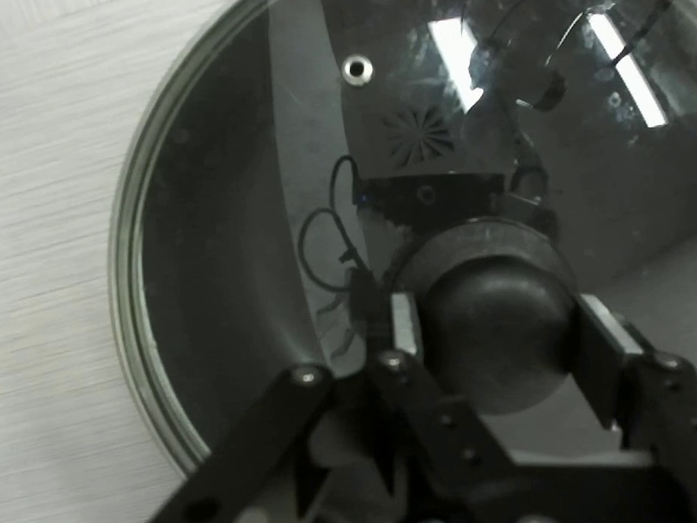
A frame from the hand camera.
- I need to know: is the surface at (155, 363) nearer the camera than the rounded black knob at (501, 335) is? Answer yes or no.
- No
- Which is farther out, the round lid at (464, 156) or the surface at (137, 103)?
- The surface at (137, 103)
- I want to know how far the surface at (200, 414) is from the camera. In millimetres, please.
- 210mm
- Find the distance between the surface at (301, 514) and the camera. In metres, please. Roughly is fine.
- 0.11m
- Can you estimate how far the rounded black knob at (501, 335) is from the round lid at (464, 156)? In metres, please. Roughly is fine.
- 0.07m
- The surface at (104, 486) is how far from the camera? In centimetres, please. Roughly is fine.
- 38cm
